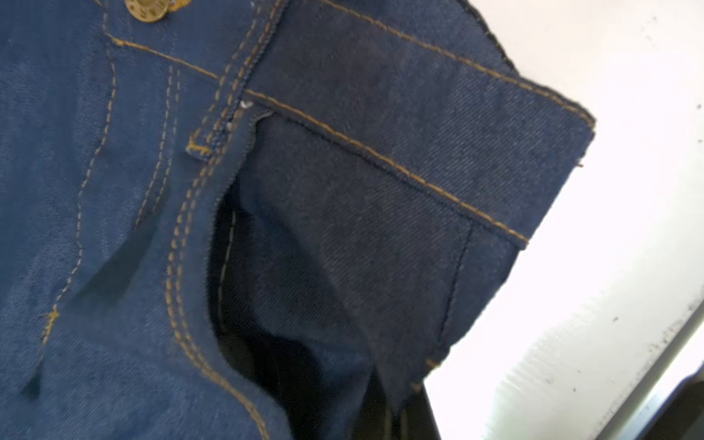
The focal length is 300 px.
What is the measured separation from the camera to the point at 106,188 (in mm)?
145

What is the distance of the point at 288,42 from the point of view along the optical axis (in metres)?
0.108

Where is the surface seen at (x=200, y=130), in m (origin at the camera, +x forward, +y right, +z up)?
(0.118, -0.054, 0.031)

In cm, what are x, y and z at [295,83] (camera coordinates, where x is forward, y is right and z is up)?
(10.6, -1.8, 4.4)

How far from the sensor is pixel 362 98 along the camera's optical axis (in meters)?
0.099

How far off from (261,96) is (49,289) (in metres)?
0.135

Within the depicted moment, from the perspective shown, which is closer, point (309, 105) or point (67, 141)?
point (309, 105)

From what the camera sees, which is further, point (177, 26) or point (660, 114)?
point (177, 26)

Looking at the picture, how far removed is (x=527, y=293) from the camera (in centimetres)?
12.2

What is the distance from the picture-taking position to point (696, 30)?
89 millimetres

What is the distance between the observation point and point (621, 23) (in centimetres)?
9.6

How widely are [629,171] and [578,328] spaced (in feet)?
0.207

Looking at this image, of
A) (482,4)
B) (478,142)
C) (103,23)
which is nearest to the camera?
(478,142)

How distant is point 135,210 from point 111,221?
1.3cm

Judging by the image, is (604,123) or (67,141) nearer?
(604,123)

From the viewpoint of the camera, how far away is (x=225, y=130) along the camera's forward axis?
0.372 ft

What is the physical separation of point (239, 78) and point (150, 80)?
0.045m

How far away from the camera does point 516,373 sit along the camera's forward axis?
0.421ft

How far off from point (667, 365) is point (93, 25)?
271mm

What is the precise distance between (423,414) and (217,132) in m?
0.105

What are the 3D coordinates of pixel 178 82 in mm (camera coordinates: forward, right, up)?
(126, -66, 51)

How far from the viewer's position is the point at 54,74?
0.150m

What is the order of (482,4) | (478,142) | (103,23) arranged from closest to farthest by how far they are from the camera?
(478,142) → (482,4) → (103,23)
